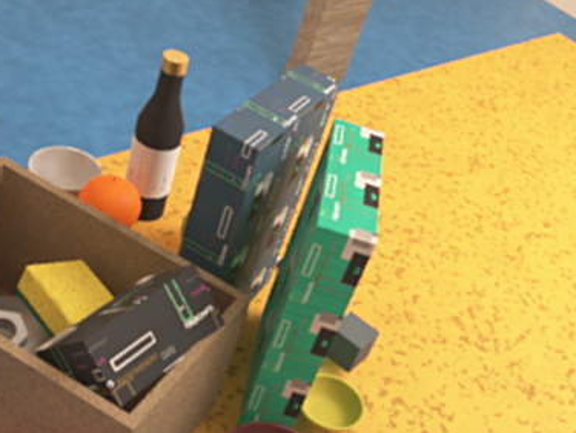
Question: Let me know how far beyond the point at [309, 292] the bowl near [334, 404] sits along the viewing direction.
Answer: 19.2 cm

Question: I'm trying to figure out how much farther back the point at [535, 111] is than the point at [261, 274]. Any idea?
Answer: 72.5 cm

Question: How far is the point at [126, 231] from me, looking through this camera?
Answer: 83.5 cm

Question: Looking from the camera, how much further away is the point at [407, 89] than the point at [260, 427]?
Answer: 80.7 cm

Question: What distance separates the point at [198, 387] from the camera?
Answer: 79.3 cm

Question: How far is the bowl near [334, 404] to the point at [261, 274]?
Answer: 18.5 cm

